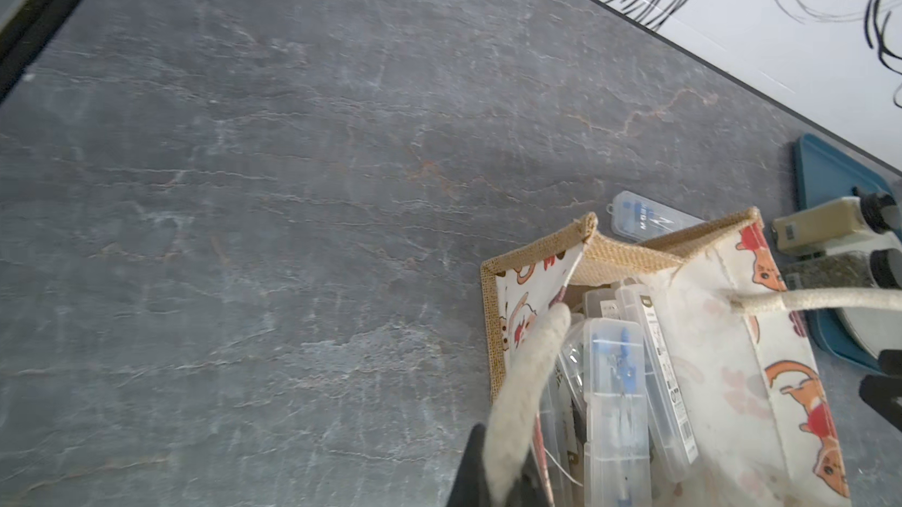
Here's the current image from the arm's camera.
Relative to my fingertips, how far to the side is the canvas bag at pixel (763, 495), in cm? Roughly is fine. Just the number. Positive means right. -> +17
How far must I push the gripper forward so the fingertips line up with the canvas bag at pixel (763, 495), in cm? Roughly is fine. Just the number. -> 7
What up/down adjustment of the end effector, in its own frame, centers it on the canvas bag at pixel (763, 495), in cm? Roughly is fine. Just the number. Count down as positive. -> +15
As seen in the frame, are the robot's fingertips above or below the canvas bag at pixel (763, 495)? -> above
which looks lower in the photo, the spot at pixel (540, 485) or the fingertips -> the spot at pixel (540, 485)
